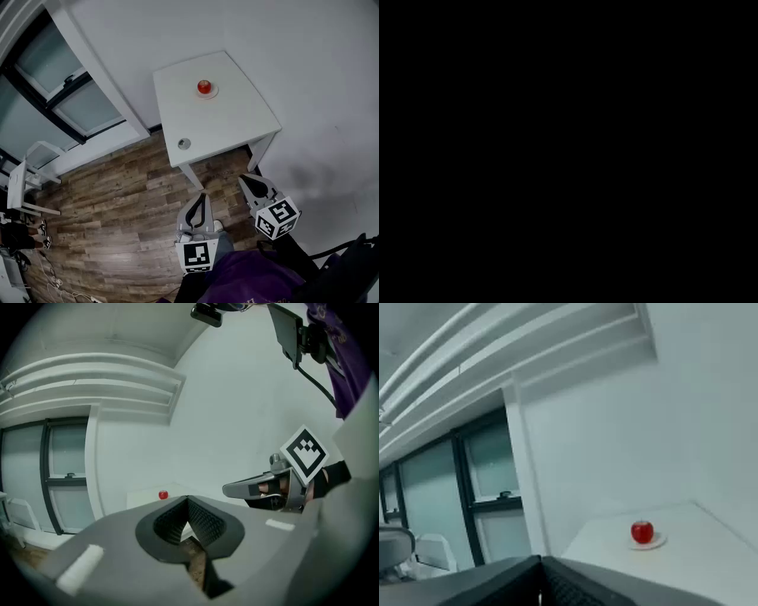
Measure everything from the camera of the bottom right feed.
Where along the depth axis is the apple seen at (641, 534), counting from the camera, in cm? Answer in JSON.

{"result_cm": 60.9}

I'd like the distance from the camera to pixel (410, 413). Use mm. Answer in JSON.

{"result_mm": 1497}

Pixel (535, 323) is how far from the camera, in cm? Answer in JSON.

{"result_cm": 107.3}

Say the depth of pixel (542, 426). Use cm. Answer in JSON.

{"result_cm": 118.4}

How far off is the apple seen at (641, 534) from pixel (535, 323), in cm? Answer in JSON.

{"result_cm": 129.6}

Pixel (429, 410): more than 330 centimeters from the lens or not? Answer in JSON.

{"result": false}

